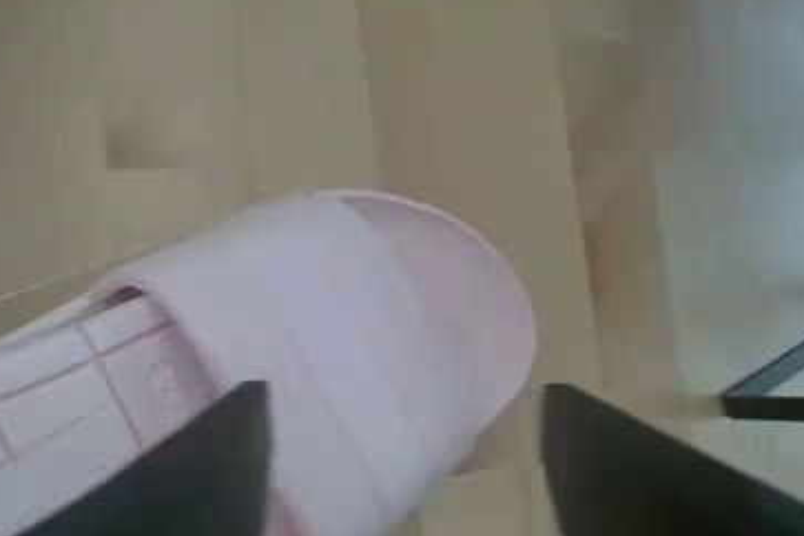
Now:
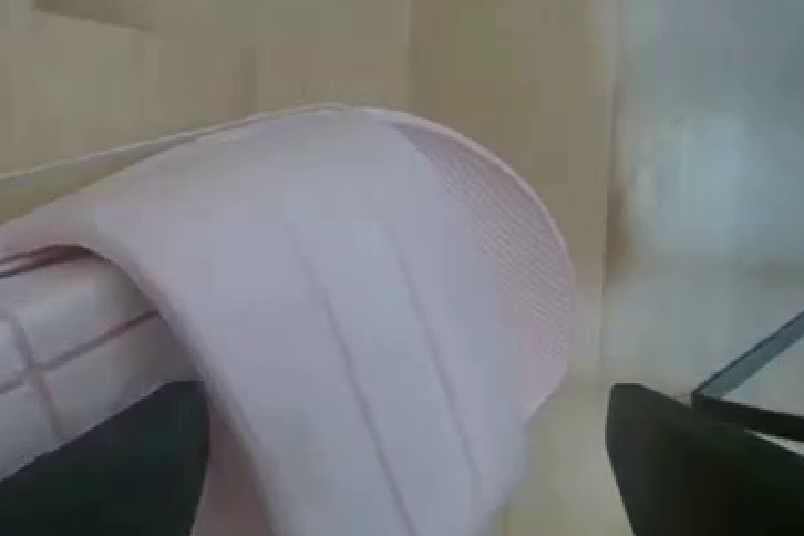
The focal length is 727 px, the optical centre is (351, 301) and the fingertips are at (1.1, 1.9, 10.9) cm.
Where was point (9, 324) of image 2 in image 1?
[82, 333]
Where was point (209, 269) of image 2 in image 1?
[208, 288]
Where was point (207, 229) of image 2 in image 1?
[205, 267]
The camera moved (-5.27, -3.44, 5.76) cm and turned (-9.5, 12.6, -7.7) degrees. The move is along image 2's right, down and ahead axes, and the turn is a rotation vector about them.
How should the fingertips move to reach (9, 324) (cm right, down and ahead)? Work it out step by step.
In image 1: (82, 333)
Lens distortion: small
Without the rotation = (82, 333) rotated by (9.5, -12.6, 7.7) degrees = (-117, 155)
Parallax in y = 155 - 324 = -169 px
Pixels from centre = 155 - 301 = -146 px
Depth = (focal length * move down - pixels from centre * move ahead) / parallax = (727 * (-3.44) - (-146) * 5.76) / (-169) = (-2500.88 - (-840.96)) / (-169) = -1659.92 / (-169) = 9.8 cm
Right of the camera = (x - centre x) * depth / focal length = (9 - 351) * 9.8 / 727 = -4.6 cm
Down from the camera = (y - centre y) * depth / focal length = (324 - 301) * 9.8 / 727 = 0.3 cm
From the fingertips = (right, down, depth) - fingertips = (-4.6, 0.3, 9.8) - (1.1, 1.9, 10.9) = (-5.7, -1.6, -1.1) cm
Is that point where the fingertips would close? no
